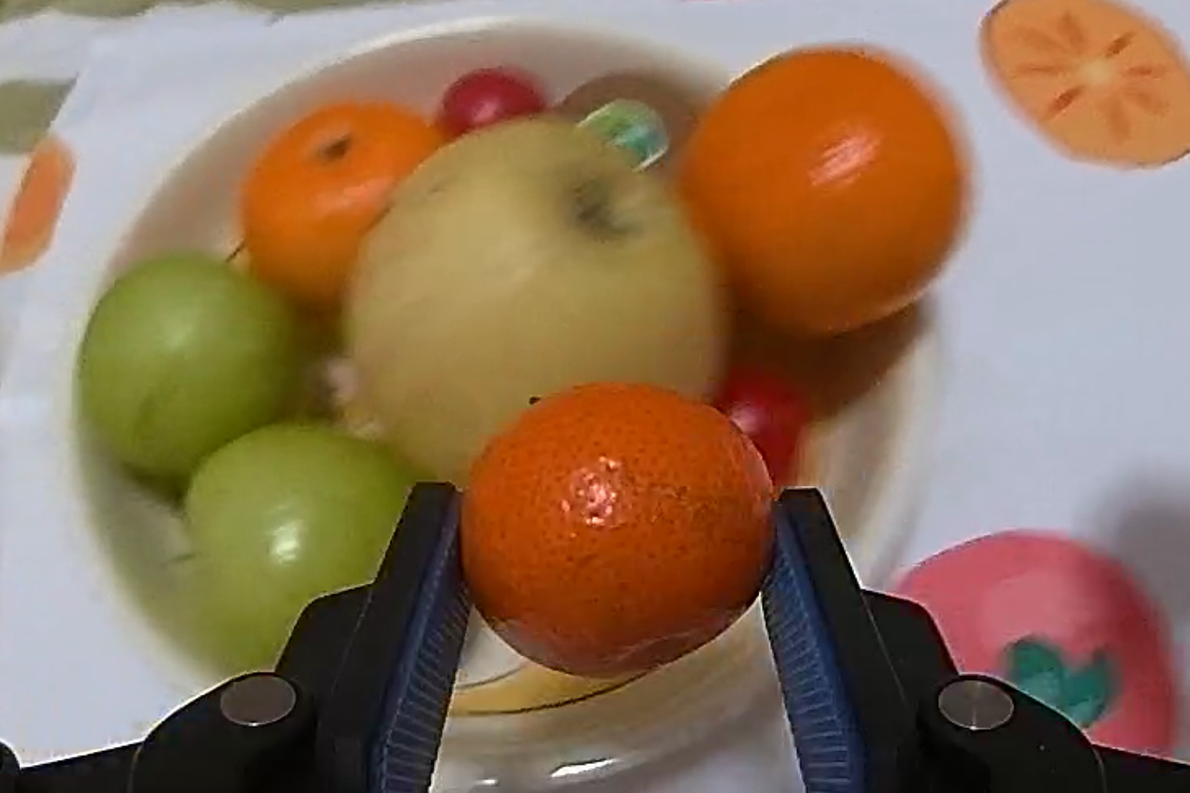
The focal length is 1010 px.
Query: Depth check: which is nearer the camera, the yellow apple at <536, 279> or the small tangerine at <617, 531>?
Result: the small tangerine
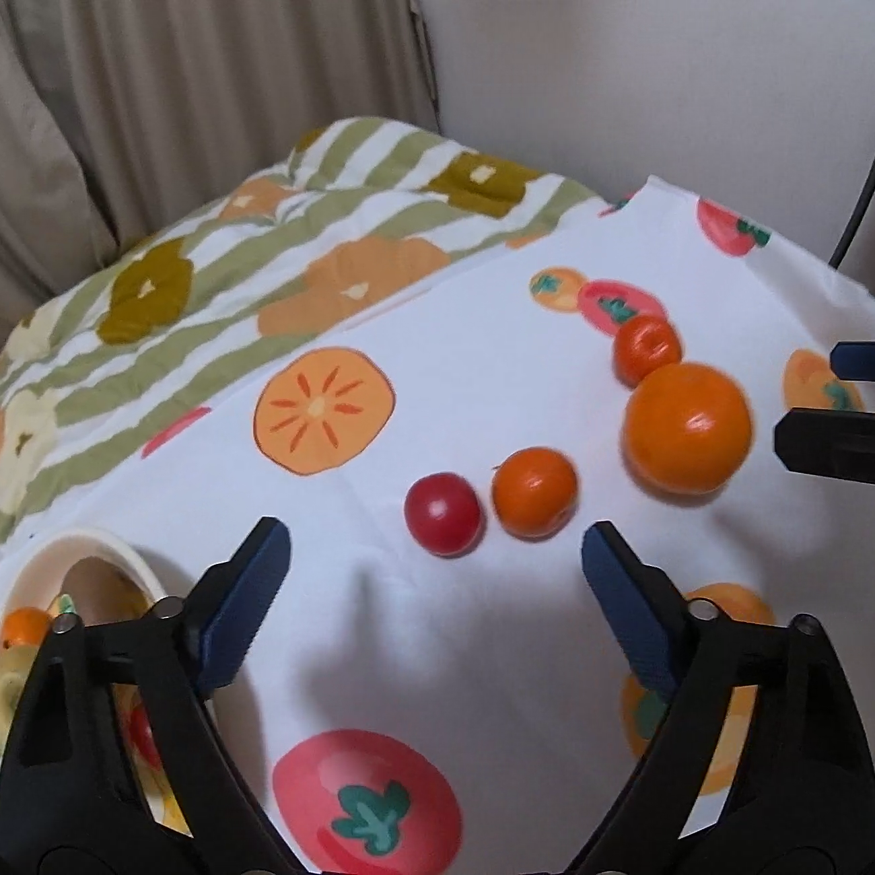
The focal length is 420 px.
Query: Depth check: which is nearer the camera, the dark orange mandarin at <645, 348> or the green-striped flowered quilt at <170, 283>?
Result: the dark orange mandarin
